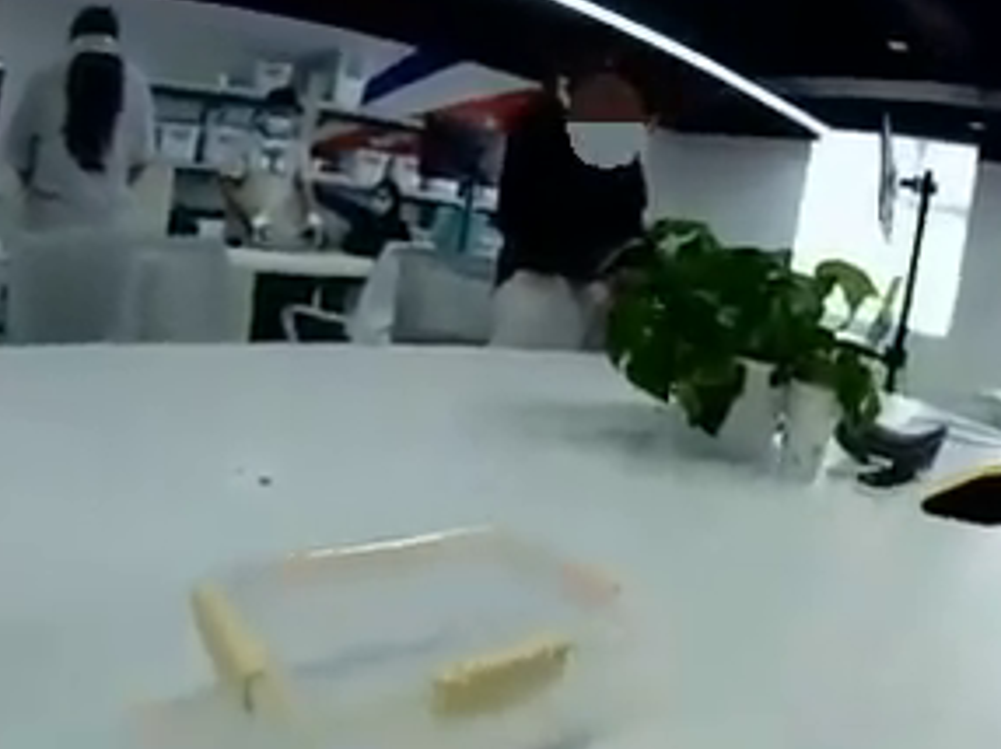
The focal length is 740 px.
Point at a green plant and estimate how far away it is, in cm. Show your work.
Position in the image: (701, 306)
Endpoints: (612, 302), (875, 374)
Span in the image = sqrt((875 - 612)^2 + (374 - 302)^2) = 273 px
Physical span ≈ 34.2 cm
Depth = focal length * physical span / span in the image = 740 * 34.2 / 273 = 92.7 cm
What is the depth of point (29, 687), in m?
0.261
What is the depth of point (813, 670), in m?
0.441
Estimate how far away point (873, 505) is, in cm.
83.8
